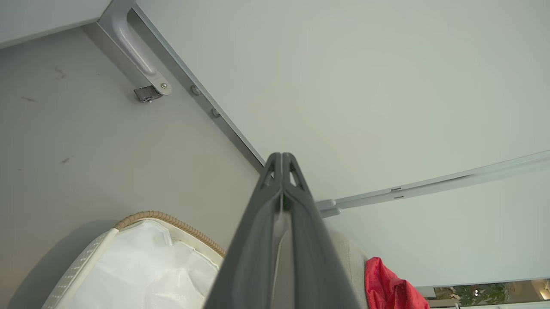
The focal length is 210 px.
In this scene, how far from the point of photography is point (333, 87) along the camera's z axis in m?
0.59

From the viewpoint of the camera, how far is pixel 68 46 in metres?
0.43

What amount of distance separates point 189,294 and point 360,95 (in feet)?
2.13

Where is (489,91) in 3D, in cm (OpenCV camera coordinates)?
(55.7, -14.7, 51.6)

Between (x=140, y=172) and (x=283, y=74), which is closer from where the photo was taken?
(x=140, y=172)

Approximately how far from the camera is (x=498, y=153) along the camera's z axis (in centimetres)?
63.3

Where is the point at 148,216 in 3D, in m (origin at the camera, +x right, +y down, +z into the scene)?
(-0.207, 0.113, 0.334)

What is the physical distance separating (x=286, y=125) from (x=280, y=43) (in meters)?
0.26

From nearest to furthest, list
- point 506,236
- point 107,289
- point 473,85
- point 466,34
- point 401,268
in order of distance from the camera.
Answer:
point 107,289, point 466,34, point 473,85, point 506,236, point 401,268

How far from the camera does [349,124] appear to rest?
25.73 inches

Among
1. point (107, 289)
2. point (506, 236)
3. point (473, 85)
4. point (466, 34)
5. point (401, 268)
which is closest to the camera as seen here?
point (107, 289)

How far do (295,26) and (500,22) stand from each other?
0.44m

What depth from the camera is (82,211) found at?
374 mm

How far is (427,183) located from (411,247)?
0.49 meters

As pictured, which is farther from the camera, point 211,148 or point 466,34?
point 211,148

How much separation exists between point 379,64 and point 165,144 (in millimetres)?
602

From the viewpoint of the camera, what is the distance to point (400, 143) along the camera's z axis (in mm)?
670

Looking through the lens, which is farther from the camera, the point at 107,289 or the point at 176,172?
the point at 176,172

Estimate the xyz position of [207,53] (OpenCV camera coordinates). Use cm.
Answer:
(-19.0, -26.3, 58.0)

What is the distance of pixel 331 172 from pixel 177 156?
1.776 ft

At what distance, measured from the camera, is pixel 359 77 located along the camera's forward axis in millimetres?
556

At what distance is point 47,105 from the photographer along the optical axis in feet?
1.23

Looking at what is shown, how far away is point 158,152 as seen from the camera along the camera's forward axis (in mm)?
545
